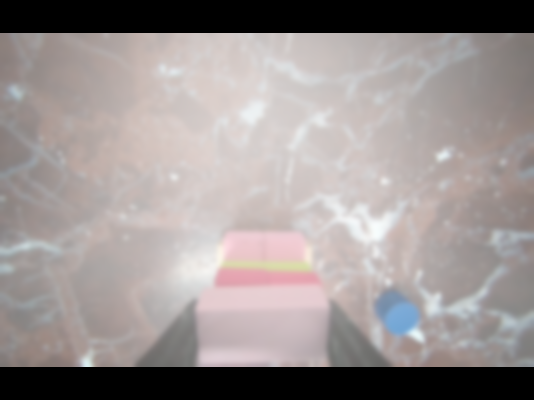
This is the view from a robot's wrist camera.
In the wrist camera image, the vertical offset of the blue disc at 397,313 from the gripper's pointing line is 6.4 centimeters down.
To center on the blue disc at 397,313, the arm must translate right.
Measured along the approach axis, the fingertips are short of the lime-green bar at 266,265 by 3.0 centimeters.
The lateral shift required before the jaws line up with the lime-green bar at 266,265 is 0.5 centimeters right.
